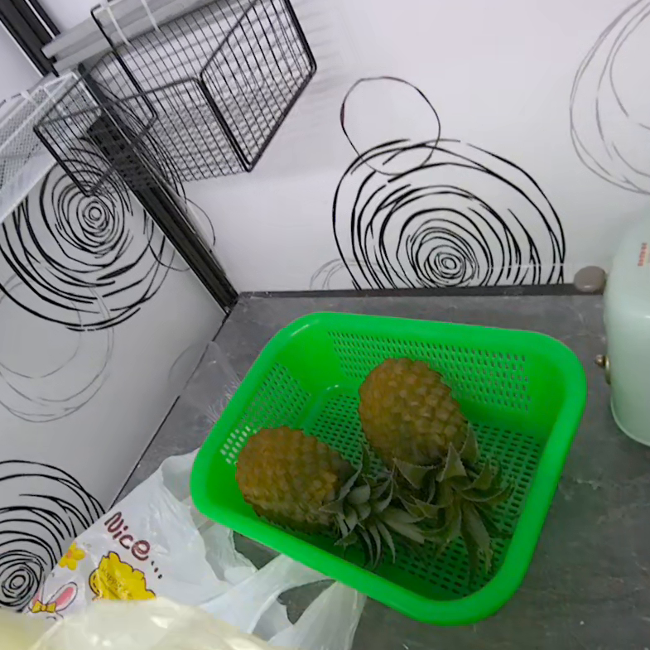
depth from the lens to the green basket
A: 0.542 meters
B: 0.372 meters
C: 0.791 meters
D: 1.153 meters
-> A: 0.542 meters
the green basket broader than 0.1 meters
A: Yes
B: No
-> A: Yes
